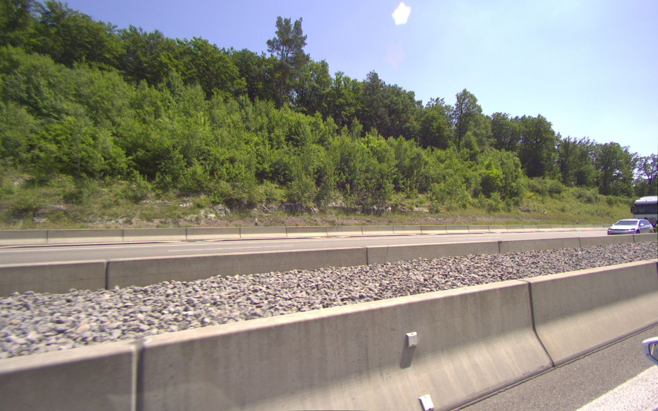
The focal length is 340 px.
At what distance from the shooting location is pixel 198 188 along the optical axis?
3029 centimetres

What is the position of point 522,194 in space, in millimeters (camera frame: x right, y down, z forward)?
(35085, -2468, 62052)

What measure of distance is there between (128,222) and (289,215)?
42.7ft

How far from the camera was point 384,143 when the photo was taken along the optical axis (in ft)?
143

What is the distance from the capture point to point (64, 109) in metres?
30.3

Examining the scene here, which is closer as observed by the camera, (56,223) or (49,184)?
(56,223)

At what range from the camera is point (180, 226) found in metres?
21.9

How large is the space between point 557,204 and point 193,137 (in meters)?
62.7

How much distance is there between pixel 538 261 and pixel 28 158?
35.1 m

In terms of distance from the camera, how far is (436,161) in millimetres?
54886

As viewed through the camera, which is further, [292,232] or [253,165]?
[253,165]

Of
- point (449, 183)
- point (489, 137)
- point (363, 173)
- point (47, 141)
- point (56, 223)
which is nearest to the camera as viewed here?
point (56, 223)

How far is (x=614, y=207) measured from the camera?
2992 inches

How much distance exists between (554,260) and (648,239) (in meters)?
7.59

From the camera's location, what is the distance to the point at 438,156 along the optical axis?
55.4m

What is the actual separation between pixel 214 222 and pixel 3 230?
12.1m

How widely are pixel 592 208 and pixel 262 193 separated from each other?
71633 mm

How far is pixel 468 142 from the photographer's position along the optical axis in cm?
6047

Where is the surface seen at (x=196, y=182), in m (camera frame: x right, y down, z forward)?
(-12.06, -2.17, 30.12)

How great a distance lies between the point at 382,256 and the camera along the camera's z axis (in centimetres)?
558

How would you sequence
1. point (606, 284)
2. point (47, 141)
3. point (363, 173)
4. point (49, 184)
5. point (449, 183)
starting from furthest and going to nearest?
1. point (449, 183)
2. point (363, 173)
3. point (47, 141)
4. point (49, 184)
5. point (606, 284)

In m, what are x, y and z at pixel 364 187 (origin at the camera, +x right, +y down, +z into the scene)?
(3.67, -2.19, 38.08)
